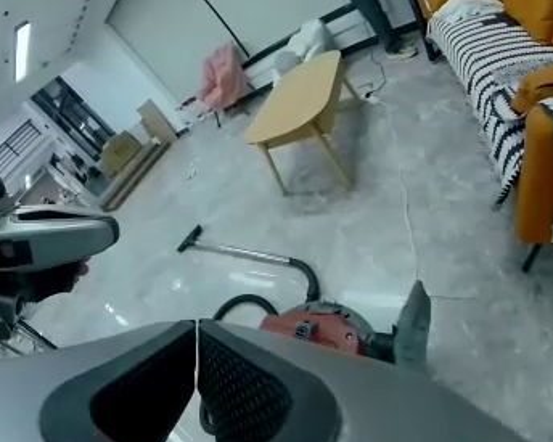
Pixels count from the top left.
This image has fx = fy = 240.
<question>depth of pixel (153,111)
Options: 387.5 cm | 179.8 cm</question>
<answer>387.5 cm</answer>
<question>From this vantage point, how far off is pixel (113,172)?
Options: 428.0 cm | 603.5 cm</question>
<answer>428.0 cm</answer>
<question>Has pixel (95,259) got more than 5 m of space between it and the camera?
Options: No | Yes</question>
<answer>No</answer>
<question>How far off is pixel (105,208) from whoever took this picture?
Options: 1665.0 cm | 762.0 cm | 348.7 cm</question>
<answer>348.7 cm</answer>
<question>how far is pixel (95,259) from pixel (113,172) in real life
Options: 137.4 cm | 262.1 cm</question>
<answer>262.1 cm</answer>
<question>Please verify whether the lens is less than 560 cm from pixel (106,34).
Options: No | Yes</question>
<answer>Yes</answer>
